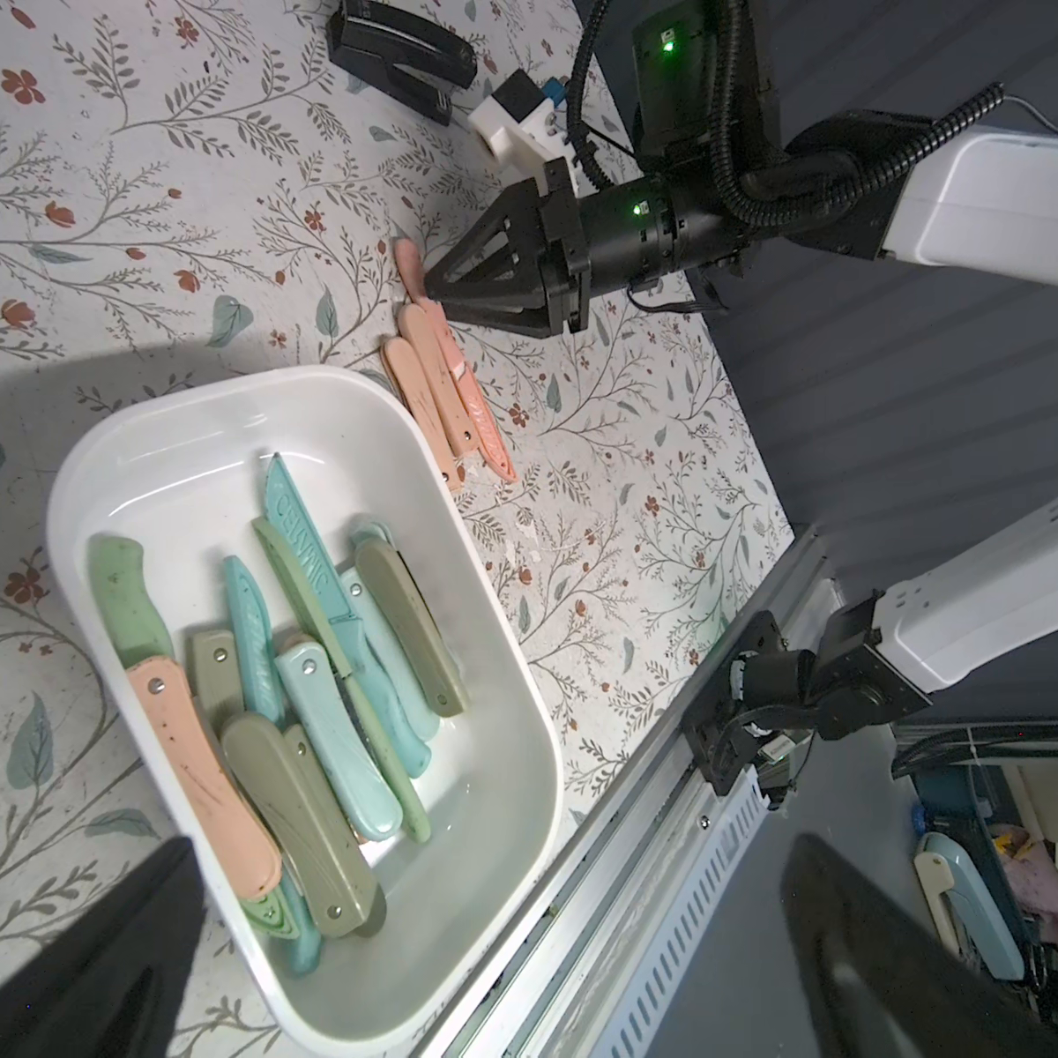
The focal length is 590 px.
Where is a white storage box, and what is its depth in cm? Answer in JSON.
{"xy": [164, 475], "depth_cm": 26.8}
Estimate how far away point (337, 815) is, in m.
0.27
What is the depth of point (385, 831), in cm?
28.2
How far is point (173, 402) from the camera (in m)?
0.22
